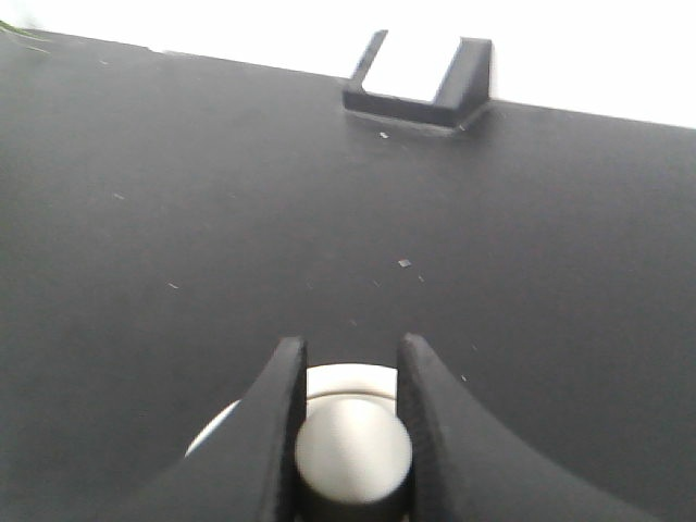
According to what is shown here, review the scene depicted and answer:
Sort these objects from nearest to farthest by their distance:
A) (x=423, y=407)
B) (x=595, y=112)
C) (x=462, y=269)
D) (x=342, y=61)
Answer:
(x=423, y=407), (x=462, y=269), (x=595, y=112), (x=342, y=61)

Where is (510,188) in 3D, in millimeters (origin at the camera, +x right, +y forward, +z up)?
(144, 471, 47)

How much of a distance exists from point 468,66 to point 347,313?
340 millimetres

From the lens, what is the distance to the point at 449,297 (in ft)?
1.211

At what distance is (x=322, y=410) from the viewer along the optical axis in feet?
0.326

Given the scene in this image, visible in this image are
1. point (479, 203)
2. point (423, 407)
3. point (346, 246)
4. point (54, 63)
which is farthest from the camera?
point (54, 63)

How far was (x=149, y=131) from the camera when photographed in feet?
2.130

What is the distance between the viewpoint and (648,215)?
1.383 ft

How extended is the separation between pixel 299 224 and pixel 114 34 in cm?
74.1

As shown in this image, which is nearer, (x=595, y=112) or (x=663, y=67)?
(x=663, y=67)

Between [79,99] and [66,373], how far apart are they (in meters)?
0.538

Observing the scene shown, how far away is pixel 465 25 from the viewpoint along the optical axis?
59.9 cm

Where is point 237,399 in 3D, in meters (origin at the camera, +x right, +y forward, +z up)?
(-0.064, 0.318, -0.093)

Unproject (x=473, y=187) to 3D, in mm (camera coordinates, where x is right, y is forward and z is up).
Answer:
(114, 478, 49)

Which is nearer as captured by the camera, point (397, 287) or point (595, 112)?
point (397, 287)

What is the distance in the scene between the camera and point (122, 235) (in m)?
0.472

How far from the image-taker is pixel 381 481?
0.287 ft

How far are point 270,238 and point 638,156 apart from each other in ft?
1.119

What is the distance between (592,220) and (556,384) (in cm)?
17.0

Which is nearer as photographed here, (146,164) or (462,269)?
(462,269)

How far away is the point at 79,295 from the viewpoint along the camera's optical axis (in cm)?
41.2

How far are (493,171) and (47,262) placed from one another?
0.395 metres

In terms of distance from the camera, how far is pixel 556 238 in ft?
1.342
